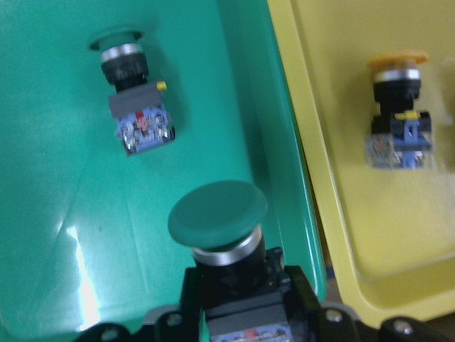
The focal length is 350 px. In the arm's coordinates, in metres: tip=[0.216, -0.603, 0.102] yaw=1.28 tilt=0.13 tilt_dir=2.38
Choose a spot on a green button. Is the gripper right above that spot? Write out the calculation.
Green button: at (216, 214)
Going straight down, the gripper lands at: (225, 241)
Error right in the picture ≈ -0.012 m
Error up in the picture ≈ 0.037 m
Picture right, in the arm's axes = (cos(yaw), sin(yaw)) = (cos(1.28), sin(1.28)) = (0.287, 0.958)
Picture up, in the arm's axes = (-sin(yaw), cos(yaw)) = (-0.958, 0.287)
Move = error right · picture right + error up · picture up = -0.012 · (0.287, 0.958) + 0.037 · (-0.958, 0.287) = (-0.039, -0.001) m
Target = tip + move = (0.216, -0.603) + (-0.039, -0.001) = (0.177, -0.604) m
Length of the move = √((-0.039)² + (-0.001)²) = 0.039 m
Lined up (within 0.02 m)? 0.039 ≥ 0.02, so no
